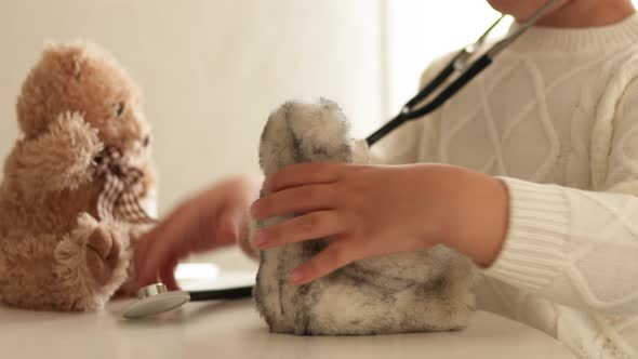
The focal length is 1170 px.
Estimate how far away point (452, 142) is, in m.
0.893
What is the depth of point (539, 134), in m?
0.814
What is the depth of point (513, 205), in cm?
62.3
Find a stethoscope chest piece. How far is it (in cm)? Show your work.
Pixel: (155, 302)
Edges: (124, 309), (188, 293)
Apparent span = sqrt((188 - 124)^2 + (309 - 293)^2) = 66 px
Real span: about 3.8 cm
Depth = focal length * real span / apparent span = 1170 * 3.8 / 66 = 67.4 cm
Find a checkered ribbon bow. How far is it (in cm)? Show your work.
Pixel: (120, 189)
Edges: (107, 147), (130, 222)
Apparent span = sqrt((130 - 107)^2 + (222 - 147)^2) = 78 px
Real span: about 5.2 cm
Depth = focal length * real span / apparent span = 1170 * 5.2 / 78 = 78.0 cm
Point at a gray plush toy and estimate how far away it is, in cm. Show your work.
Pixel: (359, 281)
Edges: (266, 125), (402, 331)
Apparent span = sqrt((402 - 266)^2 + (331 - 125)^2) = 247 px
Real span: about 12.9 cm
Depth = focal length * real span / apparent span = 1170 * 12.9 / 247 = 61.1 cm
